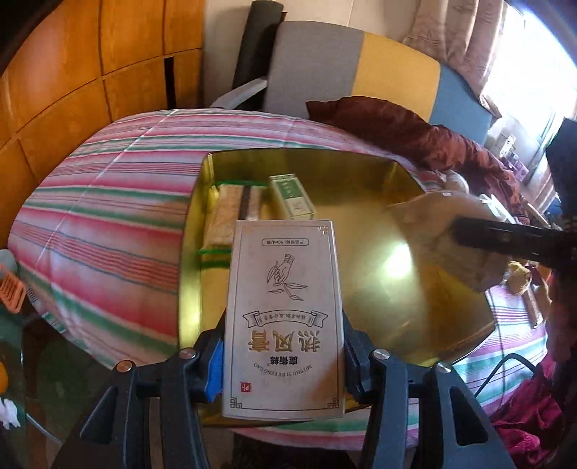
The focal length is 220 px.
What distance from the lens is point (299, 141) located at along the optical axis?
372 millimetres

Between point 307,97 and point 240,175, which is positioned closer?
point 240,175

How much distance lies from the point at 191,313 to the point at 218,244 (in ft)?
0.24

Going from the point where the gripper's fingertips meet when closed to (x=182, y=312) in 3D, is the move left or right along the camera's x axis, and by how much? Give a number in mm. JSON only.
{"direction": "left", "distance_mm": 64}

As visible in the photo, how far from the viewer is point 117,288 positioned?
177 millimetres

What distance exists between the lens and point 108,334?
15.0 cm

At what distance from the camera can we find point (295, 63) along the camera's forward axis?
692 millimetres

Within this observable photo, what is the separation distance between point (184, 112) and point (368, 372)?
2.022 feet

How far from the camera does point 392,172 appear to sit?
0.934ft

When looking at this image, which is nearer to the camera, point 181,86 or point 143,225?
point 143,225

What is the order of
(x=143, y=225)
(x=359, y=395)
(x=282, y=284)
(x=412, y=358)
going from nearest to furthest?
(x=359, y=395)
(x=282, y=284)
(x=412, y=358)
(x=143, y=225)

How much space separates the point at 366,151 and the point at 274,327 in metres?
0.41

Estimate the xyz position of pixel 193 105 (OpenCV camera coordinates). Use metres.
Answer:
(-0.524, -0.846, 0.999)

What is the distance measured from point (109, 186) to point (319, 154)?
328mm

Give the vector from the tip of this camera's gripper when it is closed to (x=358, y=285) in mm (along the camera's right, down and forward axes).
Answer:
(75, -1, 82)

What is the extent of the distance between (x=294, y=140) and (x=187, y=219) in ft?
0.94

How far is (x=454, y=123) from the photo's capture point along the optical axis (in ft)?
2.19

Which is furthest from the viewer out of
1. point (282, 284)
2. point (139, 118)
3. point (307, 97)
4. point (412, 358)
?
point (307, 97)

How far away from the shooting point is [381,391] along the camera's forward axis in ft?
0.18

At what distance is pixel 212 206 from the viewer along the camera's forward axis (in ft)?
0.77

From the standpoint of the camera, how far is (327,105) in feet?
1.86

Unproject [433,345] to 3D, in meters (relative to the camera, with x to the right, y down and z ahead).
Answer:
(0.154, 0.096, 0.175)

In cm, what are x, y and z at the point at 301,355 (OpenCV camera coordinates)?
(0.7, 4.1, 8.1)

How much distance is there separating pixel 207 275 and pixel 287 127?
0.35 metres

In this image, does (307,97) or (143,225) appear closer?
(143,225)

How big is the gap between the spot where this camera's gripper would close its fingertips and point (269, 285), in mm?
41

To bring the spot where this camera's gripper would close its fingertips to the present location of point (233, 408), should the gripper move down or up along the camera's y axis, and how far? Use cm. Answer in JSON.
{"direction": "down", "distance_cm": 2.8}
